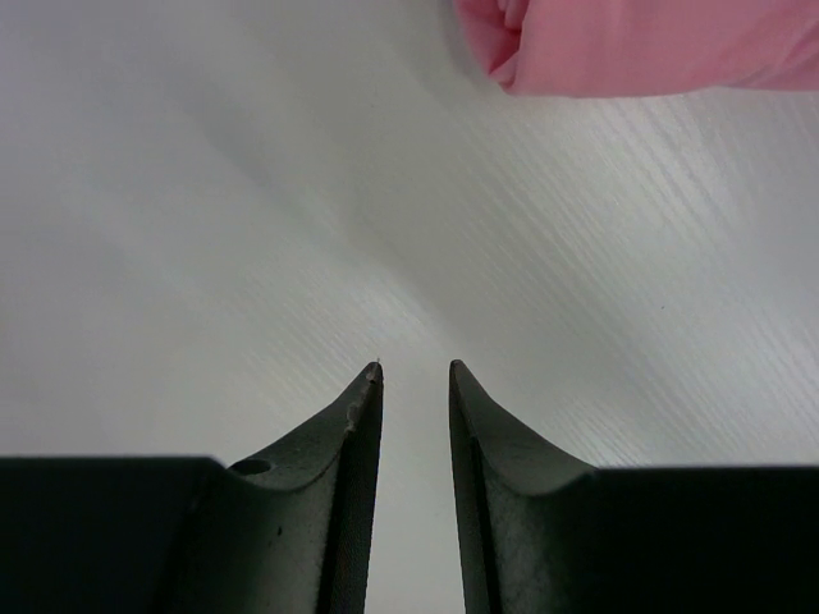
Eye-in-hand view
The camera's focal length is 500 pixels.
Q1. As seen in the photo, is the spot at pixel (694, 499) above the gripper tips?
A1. No.

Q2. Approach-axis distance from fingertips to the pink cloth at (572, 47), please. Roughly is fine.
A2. Around 9 centimetres.

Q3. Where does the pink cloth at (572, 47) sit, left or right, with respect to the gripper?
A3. Right.

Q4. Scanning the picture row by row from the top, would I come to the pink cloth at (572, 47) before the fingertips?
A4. Yes.

